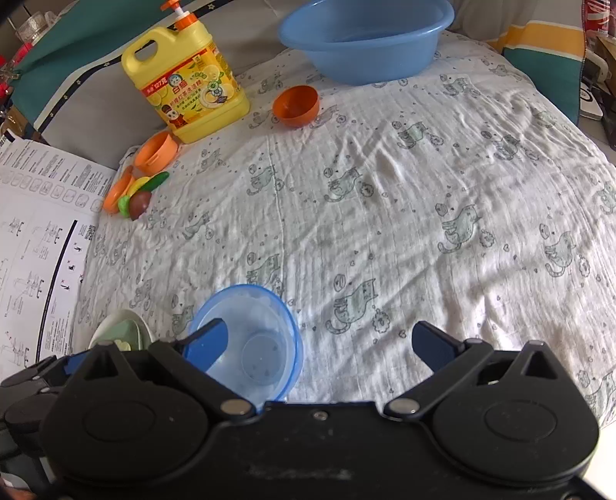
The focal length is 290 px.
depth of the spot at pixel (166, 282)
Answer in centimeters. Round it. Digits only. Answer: 32
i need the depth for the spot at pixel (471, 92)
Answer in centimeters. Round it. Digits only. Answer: 30
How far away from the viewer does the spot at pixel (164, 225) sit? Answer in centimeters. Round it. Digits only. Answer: 38
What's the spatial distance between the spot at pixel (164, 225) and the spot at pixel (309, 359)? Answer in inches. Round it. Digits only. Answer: 12
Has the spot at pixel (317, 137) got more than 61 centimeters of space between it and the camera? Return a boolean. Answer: False
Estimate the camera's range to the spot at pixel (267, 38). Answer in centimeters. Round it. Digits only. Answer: 44
